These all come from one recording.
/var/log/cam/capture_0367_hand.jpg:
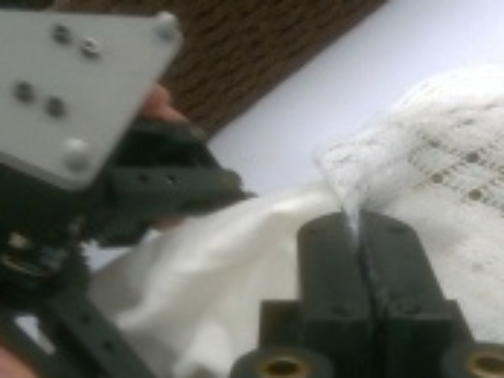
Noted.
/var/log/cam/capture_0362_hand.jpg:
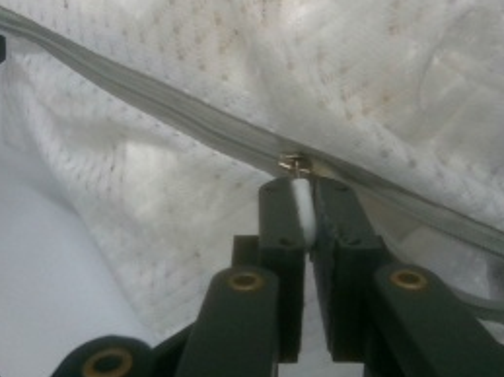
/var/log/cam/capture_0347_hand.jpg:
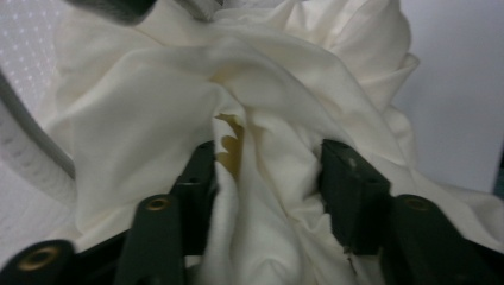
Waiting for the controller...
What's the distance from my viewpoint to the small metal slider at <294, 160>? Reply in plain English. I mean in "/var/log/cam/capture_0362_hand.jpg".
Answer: Somewhere near 10.1 cm.
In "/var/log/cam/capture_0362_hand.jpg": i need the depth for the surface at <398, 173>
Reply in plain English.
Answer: It's 8.8 cm away.
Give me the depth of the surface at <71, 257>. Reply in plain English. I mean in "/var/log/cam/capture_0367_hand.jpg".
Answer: About 18.4 cm from the camera.
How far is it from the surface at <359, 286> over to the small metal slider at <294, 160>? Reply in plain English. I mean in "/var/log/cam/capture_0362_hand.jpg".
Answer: That's roughly 3.8 cm.
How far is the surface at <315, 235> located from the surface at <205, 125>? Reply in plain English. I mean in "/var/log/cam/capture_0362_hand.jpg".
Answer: The distance is about 4.4 cm.
